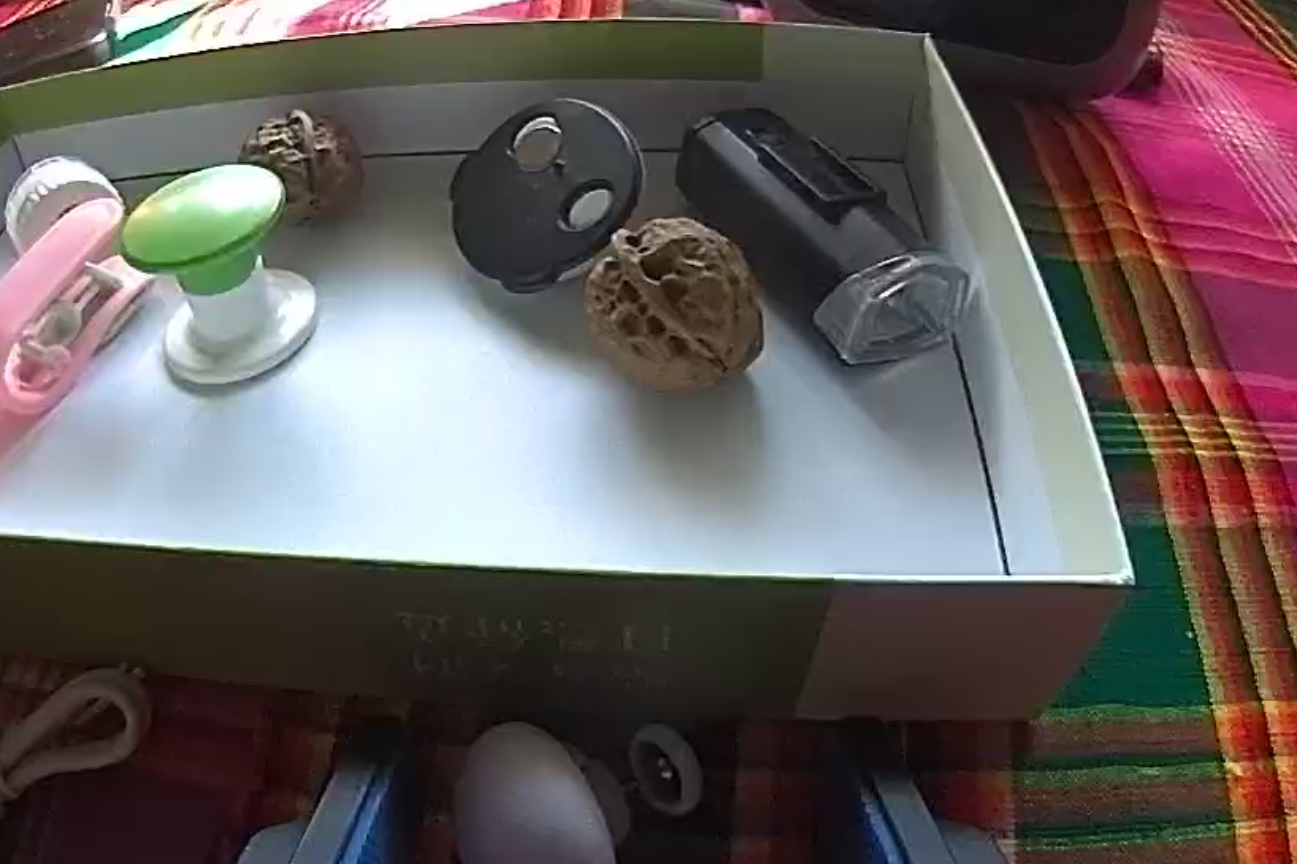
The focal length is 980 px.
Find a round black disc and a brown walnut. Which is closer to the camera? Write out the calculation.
Round black disc: at (544, 191), depth ≈ 18.4 cm
Brown walnut: at (671, 305), depth ≈ 15.4 cm
Depths: 15.4 < 18.4
Closer to the camera: brown walnut
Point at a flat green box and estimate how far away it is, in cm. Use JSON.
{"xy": [368, 614], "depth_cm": 11.4}
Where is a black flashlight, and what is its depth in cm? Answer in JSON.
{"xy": [818, 233], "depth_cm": 16.8}
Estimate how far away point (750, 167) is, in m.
0.18
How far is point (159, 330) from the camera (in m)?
0.19
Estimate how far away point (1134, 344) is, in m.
0.18
